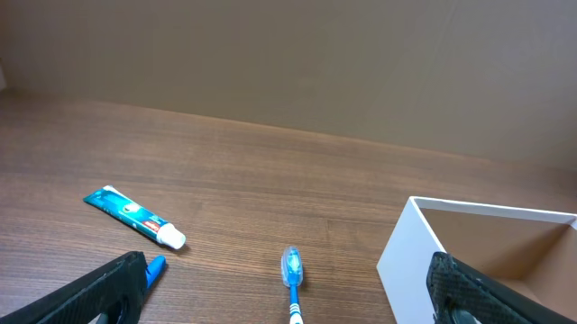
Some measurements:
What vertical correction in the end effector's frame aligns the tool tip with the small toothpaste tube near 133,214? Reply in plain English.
The up/down offset of the small toothpaste tube near 133,214 from the tool axis, in the gripper's own frame, is 11.8 cm down.
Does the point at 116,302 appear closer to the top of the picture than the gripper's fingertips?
No.
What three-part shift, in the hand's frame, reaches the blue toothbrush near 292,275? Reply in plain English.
0.4 cm to the right, 15.0 cm down and 13.4 cm forward in the gripper frame.
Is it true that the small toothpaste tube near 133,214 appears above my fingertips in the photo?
Yes.
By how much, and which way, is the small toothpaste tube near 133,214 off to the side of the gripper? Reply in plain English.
16.8 cm to the left to line up with the small toothpaste tube near 133,214.
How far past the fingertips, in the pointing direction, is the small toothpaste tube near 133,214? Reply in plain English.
About 18.8 cm.
